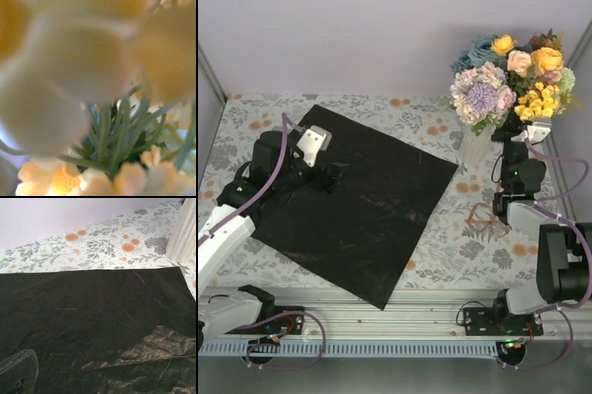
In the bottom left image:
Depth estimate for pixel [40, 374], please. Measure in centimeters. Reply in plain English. From the lens, pixel [40, 374] is about 33.5 cm away.
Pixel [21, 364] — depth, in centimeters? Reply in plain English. Seen from the camera, pixel [21, 364] lies at a depth of 8.4 cm.
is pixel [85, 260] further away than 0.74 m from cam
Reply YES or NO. NO
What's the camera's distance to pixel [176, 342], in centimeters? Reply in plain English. Pixel [176, 342] is at a depth of 35.9 cm.
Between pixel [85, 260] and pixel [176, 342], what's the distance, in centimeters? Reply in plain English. The estimated distance from pixel [176, 342] to pixel [85, 260] is 31.9 cm.
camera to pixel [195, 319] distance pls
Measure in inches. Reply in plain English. Looking through the camera, pixel [195, 319] is about 15.0 in away.
